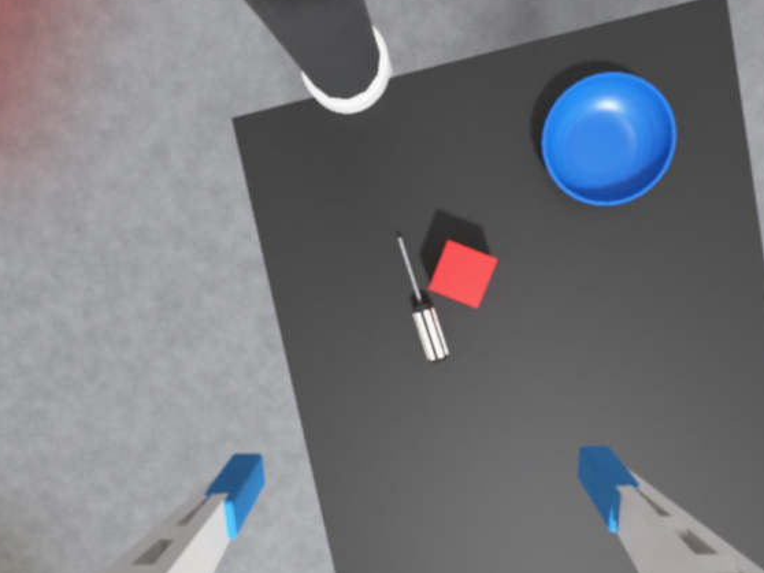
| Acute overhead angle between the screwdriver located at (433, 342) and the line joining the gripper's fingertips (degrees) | 73 |
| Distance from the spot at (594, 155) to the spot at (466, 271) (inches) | 7.2 |
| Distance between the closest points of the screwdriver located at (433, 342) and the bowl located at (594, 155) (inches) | 6.3 |
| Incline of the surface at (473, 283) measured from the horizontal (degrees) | 0 |
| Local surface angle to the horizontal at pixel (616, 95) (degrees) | 45 |
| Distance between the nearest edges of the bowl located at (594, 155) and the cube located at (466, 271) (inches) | 3.6 |
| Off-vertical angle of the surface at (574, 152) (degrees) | 90 |
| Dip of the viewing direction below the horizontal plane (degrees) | 81 |
